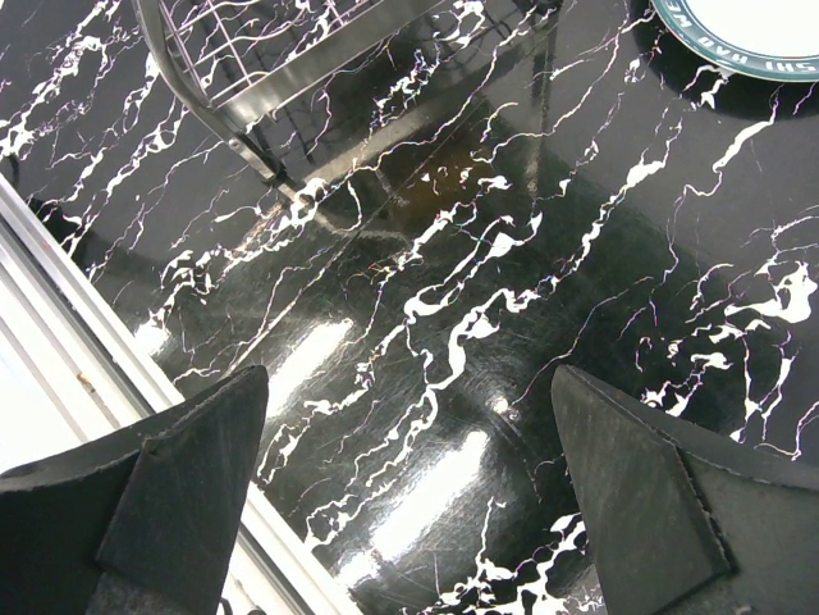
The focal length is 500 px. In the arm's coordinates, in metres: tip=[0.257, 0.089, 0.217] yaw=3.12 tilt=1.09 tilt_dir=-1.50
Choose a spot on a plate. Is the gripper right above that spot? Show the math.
Plate: at (765, 39)
Where the gripper would land: (469, 400)
Error right in the image ≈ 0.214 m
Error up in the image ≈ 0.240 m
Image right, in the arm's axes = (cos(yaw), sin(yaw)) = (cos(3.12), sin(3.12)) = (-1.000, 0.022)
Image up, in the arm's axes = (-sin(yaw), cos(yaw)) = (-0.022, -1.000)
Move = error right × image right + error up × image up = 0.214 × (-1.000, 0.022) + 0.240 × (-0.022, -1.000) = (-0.219, -0.235) m
Goal = tip + move = (0.257, 0.089) + (-0.219, -0.235) = (0.038, -0.146) m
Distance to move = √((-0.219)² + (-0.235)²) = 0.321 m
Lined up (within 0.02 m)? 0.321 ≥ 0.02, so no
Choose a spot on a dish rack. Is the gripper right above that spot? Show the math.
Dish rack: at (234, 58)
Where the gripper would land: (469, 400)
Error right in the image ≈ -0.197 m
Error up in the image ≈ 0.302 m
Image right, in the arm's axes = (cos(yaw), sin(yaw)) = (cos(3.12), sin(3.12)) = (-1.000, 0.022)
Image up, in the arm's axes = (-sin(yaw), cos(yaw)) = (-0.022, -1.000)
Move = error right × image right + error up × image up = -0.197 × (-1.000, 0.022) + 0.302 × (-0.022, -1.000) = (0.190, -0.306) m
Goal = tip + move = (0.257, 0.089) + (0.190, -0.306) = (0.447, -0.217) m
Distance to move = √(0.190² + (-0.306)²) = 0.360 m
Lined up (within 0.02 m)? 0.360 ≥ 0.02, so no
